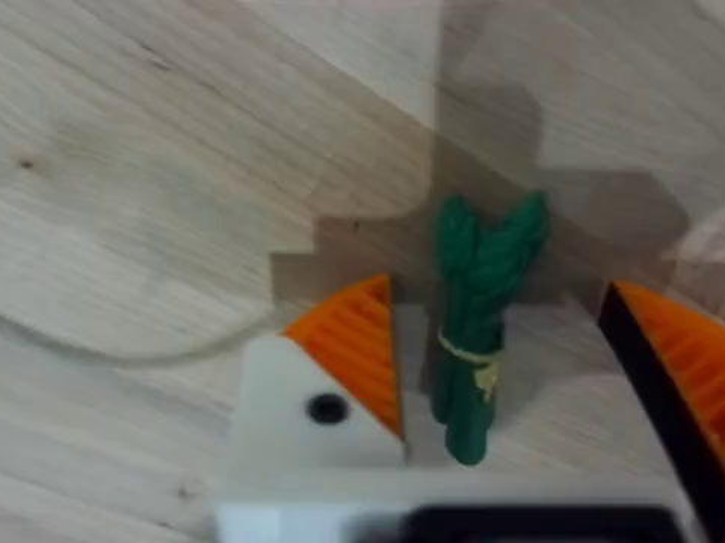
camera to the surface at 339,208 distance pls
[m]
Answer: 0.179
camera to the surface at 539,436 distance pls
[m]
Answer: 0.236
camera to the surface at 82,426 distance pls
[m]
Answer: 0.232
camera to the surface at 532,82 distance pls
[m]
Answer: 0.159
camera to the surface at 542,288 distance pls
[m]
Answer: 0.196
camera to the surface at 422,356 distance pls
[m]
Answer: 0.212
